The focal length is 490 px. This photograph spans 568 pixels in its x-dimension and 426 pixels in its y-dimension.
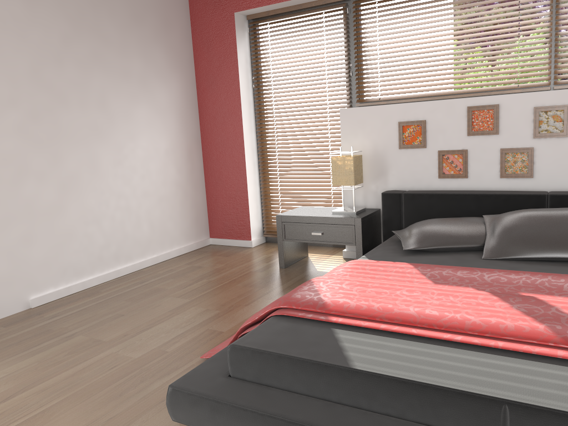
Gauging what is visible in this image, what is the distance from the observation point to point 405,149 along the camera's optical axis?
3.64 m

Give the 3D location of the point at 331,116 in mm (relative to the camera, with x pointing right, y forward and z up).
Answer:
(408, 4182, 818)

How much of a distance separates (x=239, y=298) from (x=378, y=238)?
1192mm

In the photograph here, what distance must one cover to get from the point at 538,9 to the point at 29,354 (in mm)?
3759

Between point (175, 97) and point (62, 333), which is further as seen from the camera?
point (175, 97)

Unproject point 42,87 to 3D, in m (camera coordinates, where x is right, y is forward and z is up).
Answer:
(-1.62, 3.31, 0.85)

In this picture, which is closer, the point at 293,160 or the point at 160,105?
the point at 160,105

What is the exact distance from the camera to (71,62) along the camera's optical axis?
349 centimetres

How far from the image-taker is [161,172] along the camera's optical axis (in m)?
4.28

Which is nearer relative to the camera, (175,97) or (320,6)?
(320,6)

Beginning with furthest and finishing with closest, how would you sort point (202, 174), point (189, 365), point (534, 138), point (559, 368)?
point (202, 174) > point (534, 138) > point (189, 365) > point (559, 368)

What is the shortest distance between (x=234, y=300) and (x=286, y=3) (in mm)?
2498

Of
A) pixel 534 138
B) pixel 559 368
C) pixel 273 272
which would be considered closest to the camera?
pixel 559 368

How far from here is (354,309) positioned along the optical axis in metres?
1.91

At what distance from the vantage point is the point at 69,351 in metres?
2.54

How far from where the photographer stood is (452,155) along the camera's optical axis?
11.4 feet

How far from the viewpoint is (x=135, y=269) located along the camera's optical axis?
4028 mm

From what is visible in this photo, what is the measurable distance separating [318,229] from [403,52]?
5.11 ft

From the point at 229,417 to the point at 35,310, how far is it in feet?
7.08

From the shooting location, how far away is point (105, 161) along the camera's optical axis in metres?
3.77

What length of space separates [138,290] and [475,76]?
2.87 metres

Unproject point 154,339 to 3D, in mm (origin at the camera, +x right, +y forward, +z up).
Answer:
(-693, 2630, -678)

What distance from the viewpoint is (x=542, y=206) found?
3.08 metres
